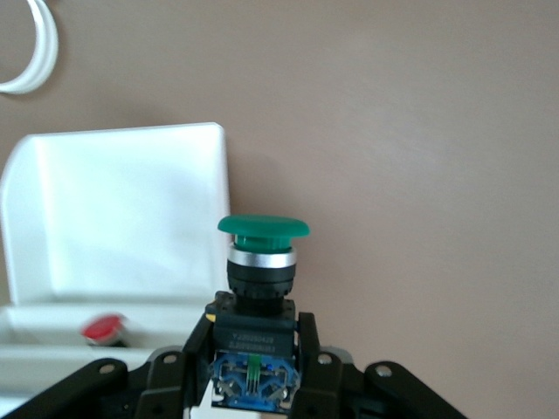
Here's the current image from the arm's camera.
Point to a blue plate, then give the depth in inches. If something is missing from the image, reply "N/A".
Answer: N/A
How much distance separates the camera from the button seen at 263,261? Give it in inches. Tell me briefly. If something is missing from the image, reply "N/A".
Answer: 5.2 in from the camera.
Is pixel 93,259 more than 38 in from where the picture was taken?
Answer: No.
